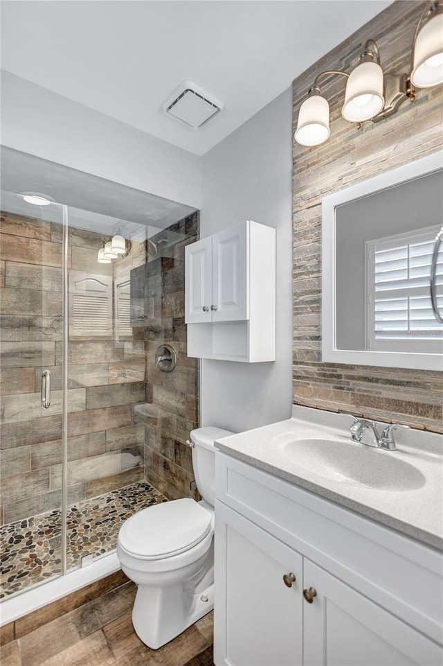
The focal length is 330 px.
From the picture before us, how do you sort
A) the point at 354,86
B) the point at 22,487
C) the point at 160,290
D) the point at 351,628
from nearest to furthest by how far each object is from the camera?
the point at 351,628, the point at 354,86, the point at 22,487, the point at 160,290

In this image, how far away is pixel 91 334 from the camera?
1904 millimetres

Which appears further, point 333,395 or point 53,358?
point 53,358

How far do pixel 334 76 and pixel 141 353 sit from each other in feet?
5.71

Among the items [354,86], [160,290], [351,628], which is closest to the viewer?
[351,628]

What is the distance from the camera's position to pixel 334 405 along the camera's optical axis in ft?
4.43

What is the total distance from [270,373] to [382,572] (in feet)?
3.24

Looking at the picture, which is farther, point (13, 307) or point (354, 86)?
point (13, 307)

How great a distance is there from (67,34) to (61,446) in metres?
1.88

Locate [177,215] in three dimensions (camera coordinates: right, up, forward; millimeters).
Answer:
(-287, 768, 2141)

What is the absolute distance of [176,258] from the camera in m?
2.14

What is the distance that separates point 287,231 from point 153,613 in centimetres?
174

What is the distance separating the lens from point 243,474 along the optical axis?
1.06 meters

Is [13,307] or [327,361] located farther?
[13,307]

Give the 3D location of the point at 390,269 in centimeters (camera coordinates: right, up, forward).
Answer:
(62, 23, 120)

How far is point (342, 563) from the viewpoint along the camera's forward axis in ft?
2.60

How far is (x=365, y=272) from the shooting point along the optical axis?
49.8 inches

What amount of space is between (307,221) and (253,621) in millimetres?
1502

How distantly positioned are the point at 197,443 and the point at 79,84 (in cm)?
187

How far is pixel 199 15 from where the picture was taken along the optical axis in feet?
4.07

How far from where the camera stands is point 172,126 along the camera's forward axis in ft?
6.07

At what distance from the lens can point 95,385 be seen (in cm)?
196

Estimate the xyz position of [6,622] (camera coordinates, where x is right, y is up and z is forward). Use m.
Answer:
(-0.89, -1.20, 1.36)
